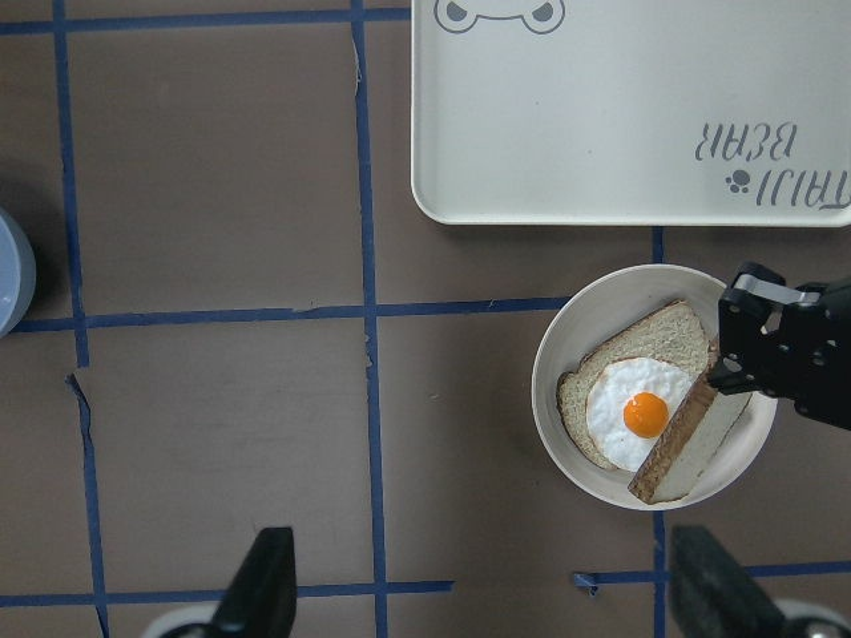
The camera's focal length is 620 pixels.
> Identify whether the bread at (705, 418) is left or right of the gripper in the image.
The answer is right.
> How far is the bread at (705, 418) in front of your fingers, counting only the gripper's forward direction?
Roughly 9.3 in ahead of the tips.
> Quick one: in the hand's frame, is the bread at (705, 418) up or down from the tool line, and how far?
It's 1.2 in down.
